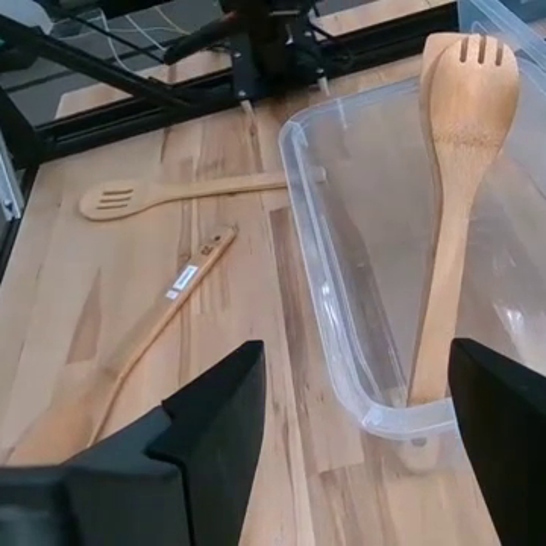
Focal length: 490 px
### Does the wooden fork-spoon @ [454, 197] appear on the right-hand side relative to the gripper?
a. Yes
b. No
a

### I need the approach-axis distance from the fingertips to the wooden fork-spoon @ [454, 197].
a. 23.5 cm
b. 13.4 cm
a

